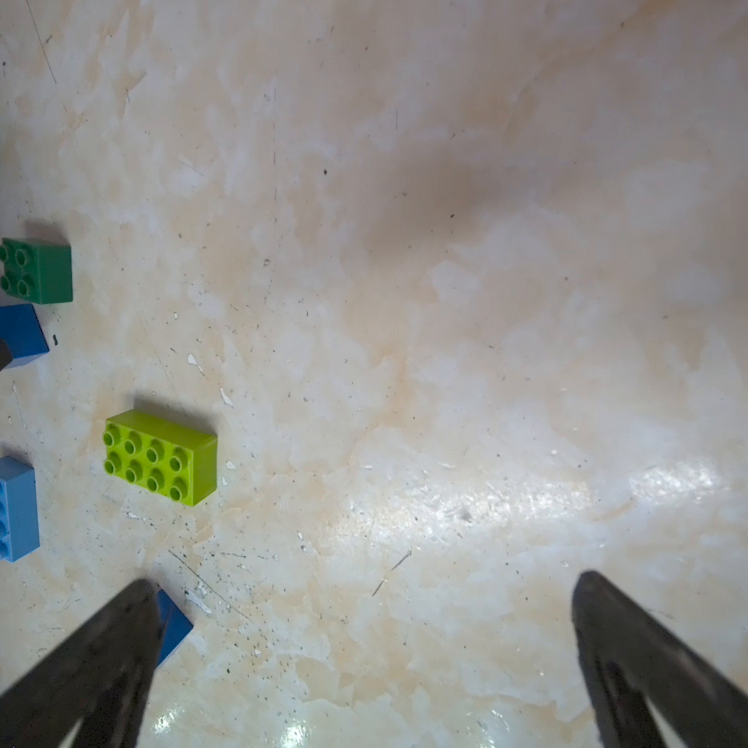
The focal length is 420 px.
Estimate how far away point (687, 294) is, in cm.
14.5
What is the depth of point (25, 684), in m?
0.067
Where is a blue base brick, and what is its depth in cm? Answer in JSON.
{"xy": [5, 481], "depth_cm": 29.1}
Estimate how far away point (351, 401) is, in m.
0.201
